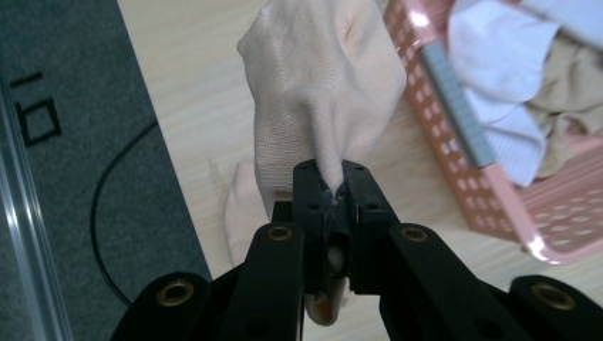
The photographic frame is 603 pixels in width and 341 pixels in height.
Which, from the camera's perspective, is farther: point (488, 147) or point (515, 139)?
point (515, 139)

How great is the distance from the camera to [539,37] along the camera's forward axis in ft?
0.801

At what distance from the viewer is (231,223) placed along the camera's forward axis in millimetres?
254

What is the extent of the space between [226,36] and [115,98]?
0.819 metres

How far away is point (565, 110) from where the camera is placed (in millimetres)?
241

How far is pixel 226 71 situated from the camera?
269 millimetres

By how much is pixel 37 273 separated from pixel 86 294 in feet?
0.450

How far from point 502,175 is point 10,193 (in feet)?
3.789

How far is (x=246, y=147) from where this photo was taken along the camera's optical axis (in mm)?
262

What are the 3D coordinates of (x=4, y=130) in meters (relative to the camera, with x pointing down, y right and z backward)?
(-0.119, -0.864, -0.894)

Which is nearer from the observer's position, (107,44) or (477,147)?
(477,147)

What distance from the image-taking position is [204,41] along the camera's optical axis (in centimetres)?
27.2

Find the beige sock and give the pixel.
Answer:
(320, 93)

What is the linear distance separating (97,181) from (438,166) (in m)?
0.956

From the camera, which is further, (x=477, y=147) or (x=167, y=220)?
(x=167, y=220)

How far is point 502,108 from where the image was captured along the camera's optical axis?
0.781 feet

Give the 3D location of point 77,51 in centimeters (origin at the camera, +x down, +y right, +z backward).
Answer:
(-36.5, -68.6, -93.7)

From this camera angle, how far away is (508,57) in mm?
239
